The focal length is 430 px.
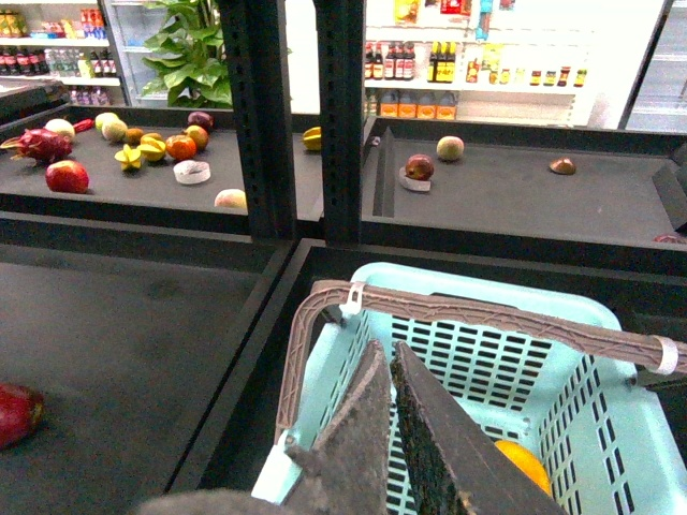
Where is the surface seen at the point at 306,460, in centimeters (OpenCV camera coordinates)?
(-0.6, 3.0, 6.5)

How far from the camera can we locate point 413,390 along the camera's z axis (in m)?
0.084

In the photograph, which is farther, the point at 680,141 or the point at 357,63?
the point at 680,141

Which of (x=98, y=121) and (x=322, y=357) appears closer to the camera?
(x=322, y=357)

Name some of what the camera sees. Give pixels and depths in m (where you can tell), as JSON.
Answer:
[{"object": "basket", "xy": [585, 315]}, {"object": "red-maroon mango", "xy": [16, 412], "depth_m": 0.521}]

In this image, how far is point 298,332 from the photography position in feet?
1.049

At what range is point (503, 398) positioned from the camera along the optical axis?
21.83 inches

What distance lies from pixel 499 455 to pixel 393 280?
45.2 cm

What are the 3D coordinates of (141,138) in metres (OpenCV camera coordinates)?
(-0.655, -0.405, 1.382)

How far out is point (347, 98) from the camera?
0.677 meters

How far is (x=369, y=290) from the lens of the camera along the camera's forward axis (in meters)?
0.307

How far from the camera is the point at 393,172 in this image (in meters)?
1.259

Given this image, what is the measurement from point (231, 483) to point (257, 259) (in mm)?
433

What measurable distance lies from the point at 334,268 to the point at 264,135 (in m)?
0.276

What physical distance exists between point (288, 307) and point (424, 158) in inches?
29.13

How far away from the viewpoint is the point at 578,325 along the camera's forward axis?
276 mm

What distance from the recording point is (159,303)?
768mm

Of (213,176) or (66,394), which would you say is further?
(213,176)
